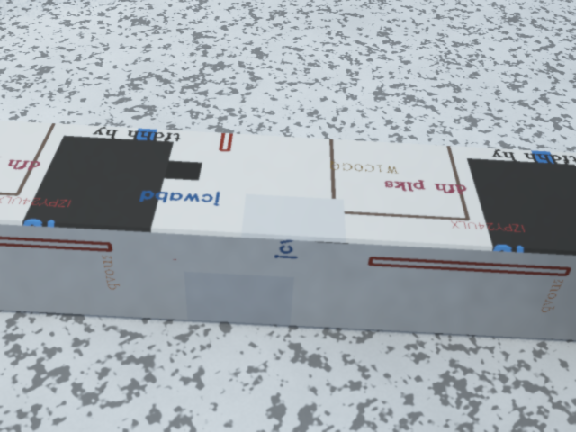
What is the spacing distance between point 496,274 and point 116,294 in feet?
0.333

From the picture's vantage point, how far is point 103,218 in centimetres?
17.1

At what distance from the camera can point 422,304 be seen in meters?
0.184

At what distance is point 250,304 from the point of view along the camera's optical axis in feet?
0.610

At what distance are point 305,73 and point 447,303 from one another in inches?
5.91

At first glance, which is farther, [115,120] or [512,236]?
[115,120]

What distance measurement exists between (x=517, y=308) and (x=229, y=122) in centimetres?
13.5

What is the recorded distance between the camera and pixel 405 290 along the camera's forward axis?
0.181m

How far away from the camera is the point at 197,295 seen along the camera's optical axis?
18.4 cm

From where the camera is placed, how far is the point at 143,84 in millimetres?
286

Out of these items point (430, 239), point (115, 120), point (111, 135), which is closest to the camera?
point (430, 239)

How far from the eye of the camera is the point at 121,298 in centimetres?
18.5

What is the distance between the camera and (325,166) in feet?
0.629

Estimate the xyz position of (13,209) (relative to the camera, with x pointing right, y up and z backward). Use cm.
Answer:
(-6.9, 0.2, -17.2)

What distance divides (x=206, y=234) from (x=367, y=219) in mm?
42

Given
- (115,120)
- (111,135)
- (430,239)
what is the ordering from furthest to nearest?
(115,120), (111,135), (430,239)

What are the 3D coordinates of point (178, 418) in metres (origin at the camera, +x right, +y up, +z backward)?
(-0.027, -0.050, -0.168)

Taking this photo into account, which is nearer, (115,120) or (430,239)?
(430,239)

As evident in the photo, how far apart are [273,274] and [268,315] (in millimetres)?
16

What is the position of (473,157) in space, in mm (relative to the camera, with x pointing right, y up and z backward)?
(55, 17, -199)

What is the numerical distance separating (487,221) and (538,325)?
3.6 cm

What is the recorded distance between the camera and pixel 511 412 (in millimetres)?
174
